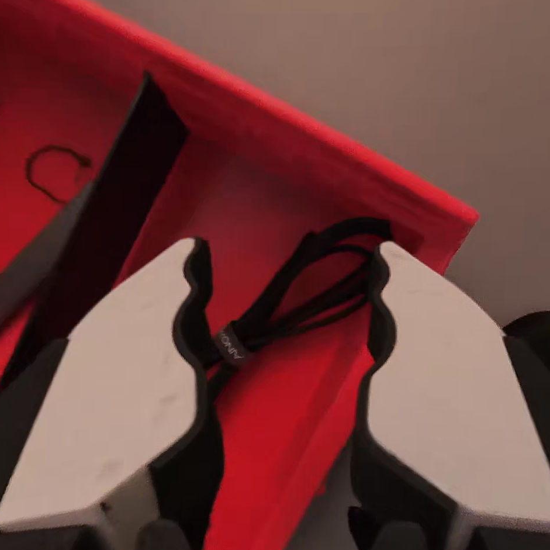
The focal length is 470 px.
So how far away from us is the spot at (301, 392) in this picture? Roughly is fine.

0.28 m

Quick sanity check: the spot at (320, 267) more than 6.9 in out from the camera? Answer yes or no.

Yes

